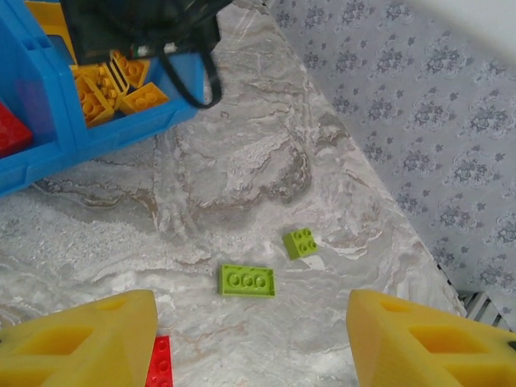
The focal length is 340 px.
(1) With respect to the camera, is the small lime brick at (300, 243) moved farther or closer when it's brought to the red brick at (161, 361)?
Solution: closer
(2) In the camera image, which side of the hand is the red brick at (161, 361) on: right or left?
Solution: left
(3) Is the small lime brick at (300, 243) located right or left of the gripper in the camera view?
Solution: right
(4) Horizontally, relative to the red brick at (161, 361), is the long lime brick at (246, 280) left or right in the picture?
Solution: right
